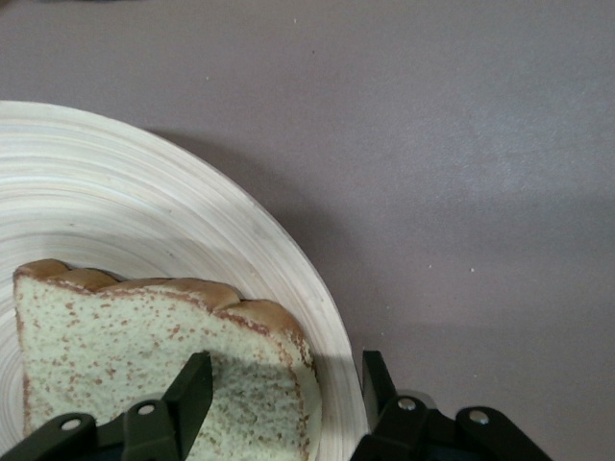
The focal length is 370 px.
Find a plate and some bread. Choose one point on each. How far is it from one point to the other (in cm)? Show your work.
Plate: pixel (101, 194), depth ≈ 16.2 cm
Bread: pixel (106, 341), depth ≈ 15.9 cm
Difference across the image ≈ 6.4 cm
Depth difference = 16.2 - 15.9 = 0.3 cm
Distance = sqrt(difference across the image^2 + depth difference^2) = sqrt(6.4^2 + 0.3^2) = 6.4 cm
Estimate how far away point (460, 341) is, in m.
0.190
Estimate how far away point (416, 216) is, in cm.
18.6
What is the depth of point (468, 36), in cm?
17.7
